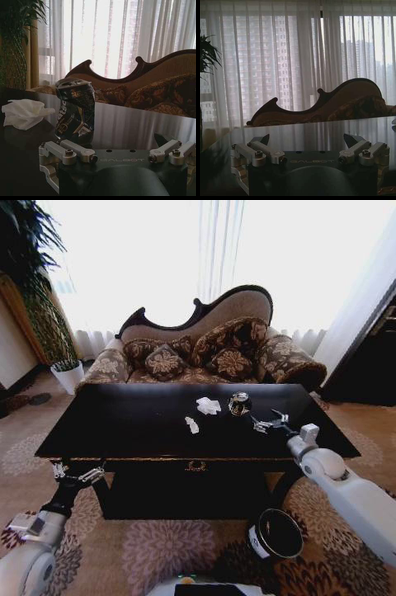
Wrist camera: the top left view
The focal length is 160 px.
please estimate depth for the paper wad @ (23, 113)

Maybe 315 mm.

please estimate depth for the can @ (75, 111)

Maybe 231 mm.

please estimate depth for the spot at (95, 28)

Maybe 2235 mm.

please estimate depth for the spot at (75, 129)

Maybe 236 mm.

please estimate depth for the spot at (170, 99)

Maybe 1272 mm.

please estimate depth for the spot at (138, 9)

Maybe 2000 mm.

